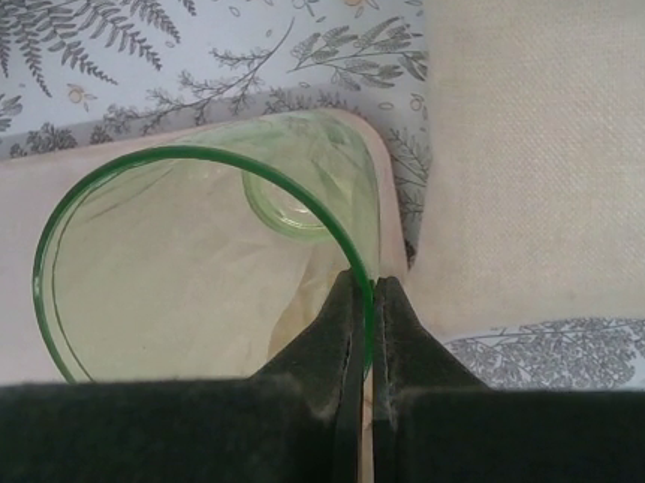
1. Roughly how far is the surface at (120, 373) from the surface at (344, 299) in the actual scene (metres)? A rough figure will do. Answer in JSON.
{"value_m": 0.08}
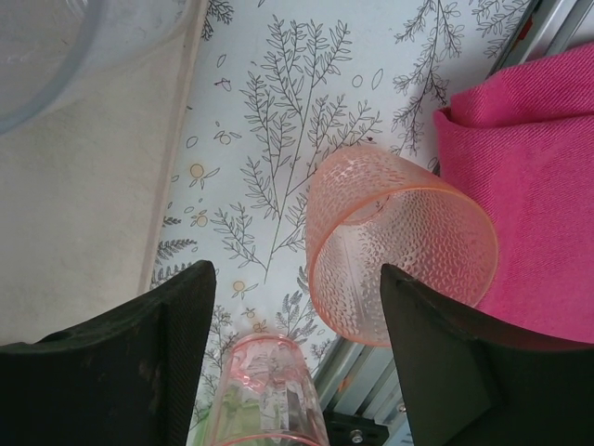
2. Roughly how far is the surface at (225, 138) from the surface at (79, 151) in the actual scene (metres)? A rough figure will do. Answer in JSON.
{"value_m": 0.08}
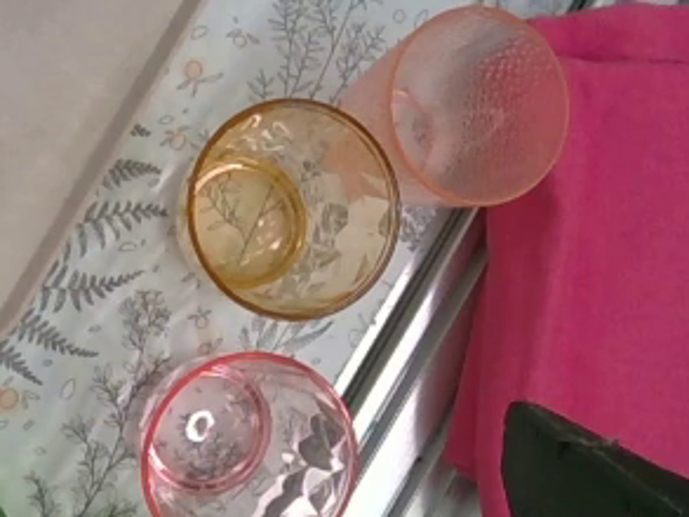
3. Roughly how far is the surface at (311, 271) from the surface at (370, 38) in the actual scene (metres)? A rough figure will do. Answer in JSON.
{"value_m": 0.12}
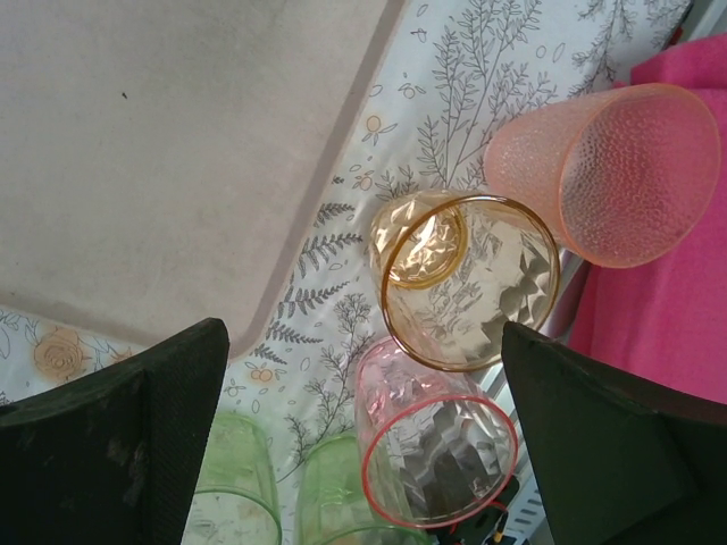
4. Roughly how far is the surface at (499, 497) from the surface at (710, 328) in the actual scene (metres)? A rough figure will do. Answer in JSON.
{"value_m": 0.20}
